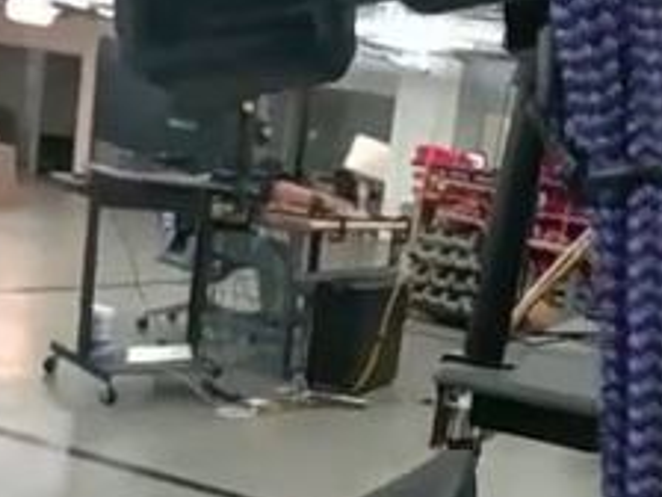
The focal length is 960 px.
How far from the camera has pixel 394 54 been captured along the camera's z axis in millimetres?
4940

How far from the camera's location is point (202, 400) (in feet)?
14.83

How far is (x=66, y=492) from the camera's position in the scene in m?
3.37

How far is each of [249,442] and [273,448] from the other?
99 mm

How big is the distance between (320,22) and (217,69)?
2.2 cm

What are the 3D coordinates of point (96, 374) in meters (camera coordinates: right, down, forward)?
(-0.974, 0.552, 4.464)

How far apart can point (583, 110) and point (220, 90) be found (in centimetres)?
10.1

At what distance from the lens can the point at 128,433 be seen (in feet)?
13.14

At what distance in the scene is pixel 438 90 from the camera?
4.92 m

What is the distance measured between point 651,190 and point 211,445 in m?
3.98

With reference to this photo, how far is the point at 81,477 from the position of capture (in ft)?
11.48

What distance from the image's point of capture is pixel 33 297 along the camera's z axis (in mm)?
5806

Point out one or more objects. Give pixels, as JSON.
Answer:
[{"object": "purple cord", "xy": [628, 294]}]

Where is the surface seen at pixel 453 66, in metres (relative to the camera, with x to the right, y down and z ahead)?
(0.626, -0.914, 4.905)

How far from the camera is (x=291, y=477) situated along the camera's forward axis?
364.9cm
